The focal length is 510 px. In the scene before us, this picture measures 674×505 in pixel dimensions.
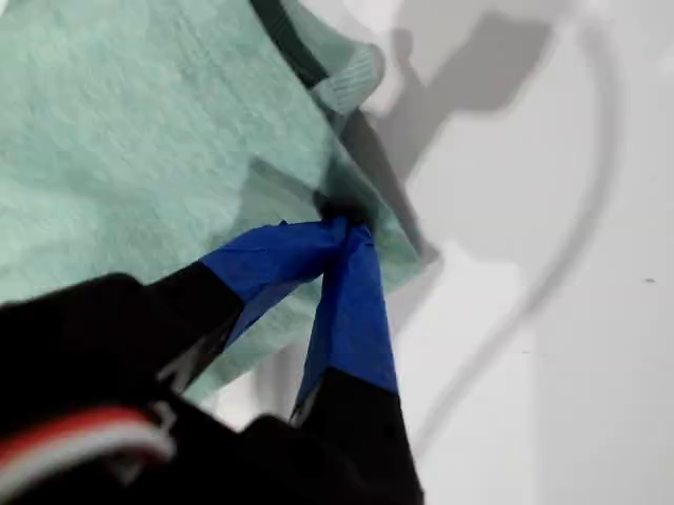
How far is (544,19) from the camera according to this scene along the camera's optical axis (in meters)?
0.165

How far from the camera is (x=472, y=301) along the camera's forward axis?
19.5cm

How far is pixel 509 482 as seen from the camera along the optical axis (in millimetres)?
211

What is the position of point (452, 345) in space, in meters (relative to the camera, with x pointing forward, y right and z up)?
(0.201, 0.046, -0.036)

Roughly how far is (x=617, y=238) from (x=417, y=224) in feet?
0.221

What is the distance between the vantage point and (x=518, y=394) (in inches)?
7.88

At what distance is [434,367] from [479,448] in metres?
0.039

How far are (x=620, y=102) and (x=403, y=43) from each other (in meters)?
0.072

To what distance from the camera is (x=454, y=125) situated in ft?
0.587

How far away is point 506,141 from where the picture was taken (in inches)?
6.96

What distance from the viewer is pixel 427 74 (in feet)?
0.579

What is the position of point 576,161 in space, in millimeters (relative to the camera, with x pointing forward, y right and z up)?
(174, 81, 30)

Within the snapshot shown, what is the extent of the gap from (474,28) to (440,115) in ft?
0.094

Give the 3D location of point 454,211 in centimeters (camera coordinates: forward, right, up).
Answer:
(18.7, 4.4, 1.5)

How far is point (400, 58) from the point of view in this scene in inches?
6.97

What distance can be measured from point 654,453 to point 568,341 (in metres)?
0.055

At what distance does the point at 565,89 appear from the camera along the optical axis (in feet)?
0.554
